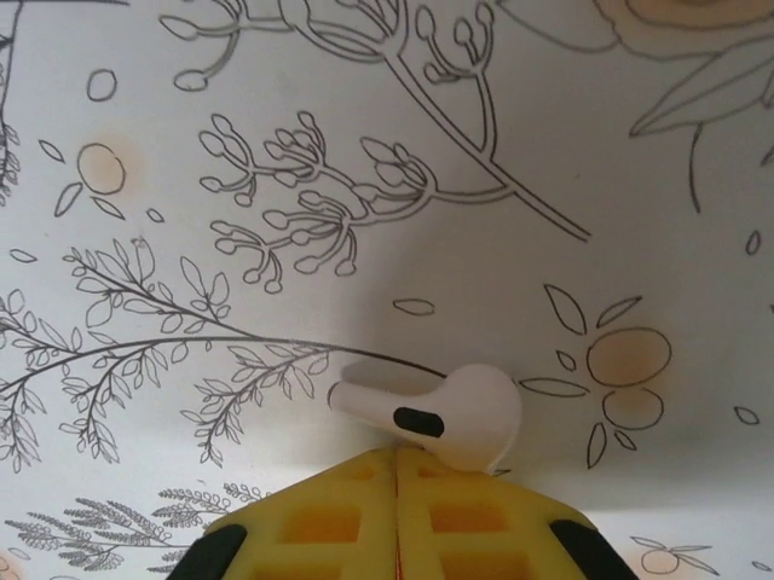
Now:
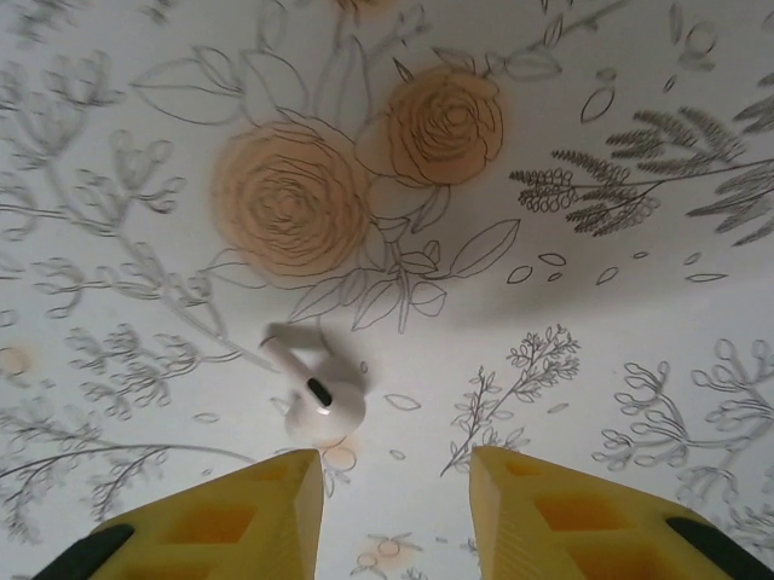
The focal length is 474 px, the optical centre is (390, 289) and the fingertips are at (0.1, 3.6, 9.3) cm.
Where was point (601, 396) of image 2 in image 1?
out of view
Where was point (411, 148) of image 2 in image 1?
out of view
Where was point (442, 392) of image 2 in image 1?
out of view
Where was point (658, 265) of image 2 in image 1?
out of view
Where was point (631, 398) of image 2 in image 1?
out of view
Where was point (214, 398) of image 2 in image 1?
[439, 270]
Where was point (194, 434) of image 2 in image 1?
[384, 332]
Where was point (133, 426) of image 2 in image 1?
[285, 305]
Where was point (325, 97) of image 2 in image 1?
out of view
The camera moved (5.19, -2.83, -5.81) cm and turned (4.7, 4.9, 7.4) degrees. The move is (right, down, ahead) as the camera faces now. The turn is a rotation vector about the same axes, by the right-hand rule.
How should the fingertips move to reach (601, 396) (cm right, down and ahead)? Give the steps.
Match in image 1: out of view, so can't triangulate
Depth ≈ 12.7 cm
Right of the camera = (x - centre x) × depth / focal length = (601 - 390) × 12.7 / 474 = 5.7 cm
Down from the camera = (y - centre y) × depth / focal length = (396 - 289) × 12.7 / 474 = 2.9 cm
From the fingertips = (right, down, depth) - fingertips = (5.7, 2.9, 12.7) - (0.1, 3.6, 9.3) = (5.6, -0.7, 3.4) cm
Between the fingers? no
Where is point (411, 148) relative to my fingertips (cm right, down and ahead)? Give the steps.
Match in image 1: out of view, so can't triangulate
Depth ≈ 11.0 cm
Right of the camera = (x - centre x) × depth / focal length = (411 - 390) × 11.0 / 474 = 0.5 cm
Down from the camera = (y - centre y) × depth / focal length = (148 - 289) × 11.0 / 474 = -3.3 cm
From the fingertips = (right, down, depth) - fingertips = (0.5, -3.3, 11.0) - (0.1, 3.6, 9.3) = (0.4, -6.9, 1.7) cm
Between the fingers? no
